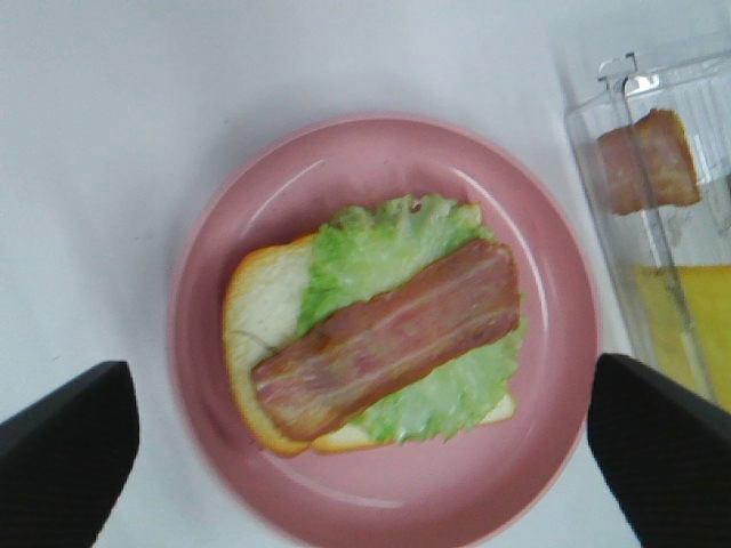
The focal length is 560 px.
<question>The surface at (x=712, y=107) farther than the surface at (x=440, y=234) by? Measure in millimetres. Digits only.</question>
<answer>85</answer>
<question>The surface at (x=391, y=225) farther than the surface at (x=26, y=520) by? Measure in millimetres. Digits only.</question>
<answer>177</answer>
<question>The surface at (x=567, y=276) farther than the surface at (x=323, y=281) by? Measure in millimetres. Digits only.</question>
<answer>40</answer>
